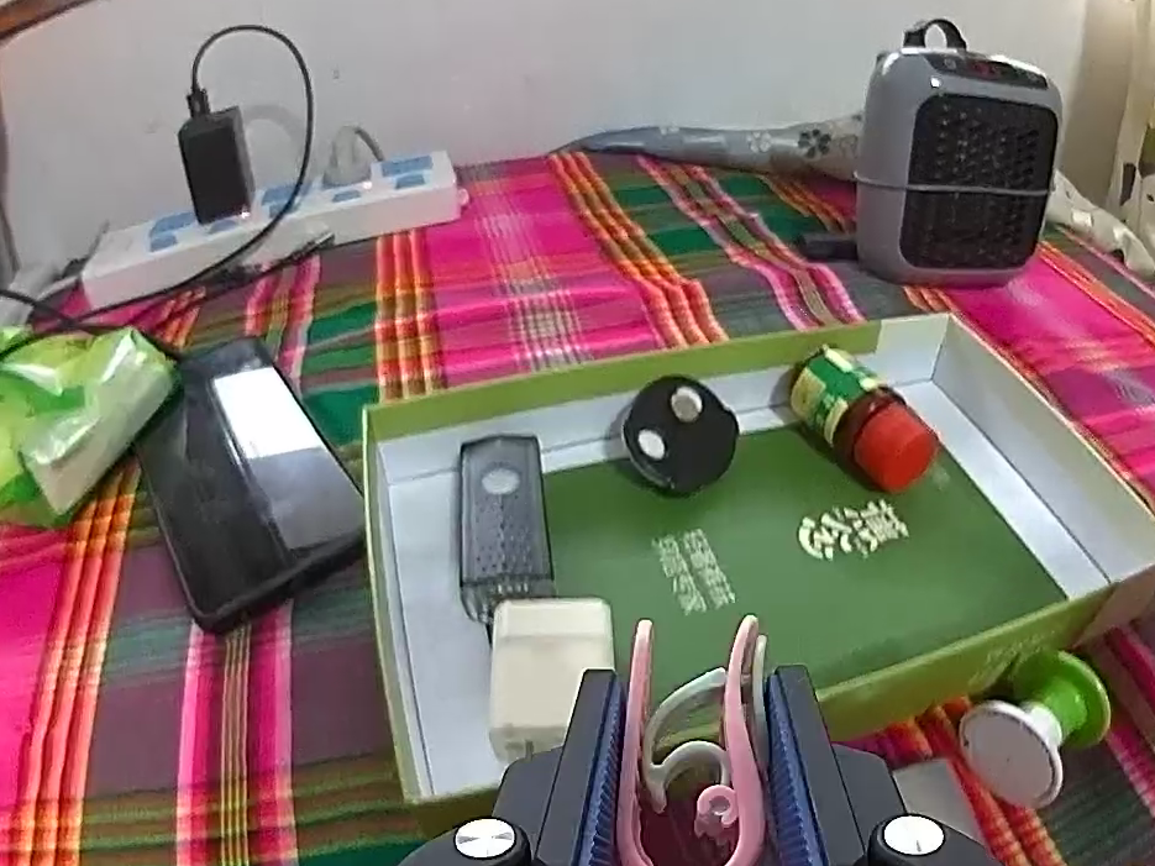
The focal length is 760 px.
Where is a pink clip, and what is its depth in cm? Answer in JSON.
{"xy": [720, 806], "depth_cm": 10.7}
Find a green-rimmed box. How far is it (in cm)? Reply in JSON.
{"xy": [1056, 493], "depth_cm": 26.4}
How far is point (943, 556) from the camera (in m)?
0.25
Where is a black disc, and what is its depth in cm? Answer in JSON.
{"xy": [678, 437], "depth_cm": 26.2}
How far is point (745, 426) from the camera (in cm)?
29.1
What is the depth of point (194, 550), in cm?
22.0
